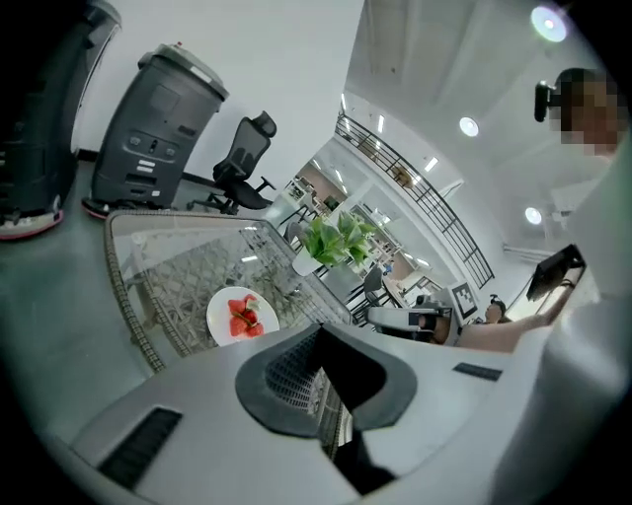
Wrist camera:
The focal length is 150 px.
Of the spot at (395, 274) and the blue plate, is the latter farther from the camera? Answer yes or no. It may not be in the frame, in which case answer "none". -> none
Point to the plate. It may not be in the frame, in which case answer "none". -> (219, 317)
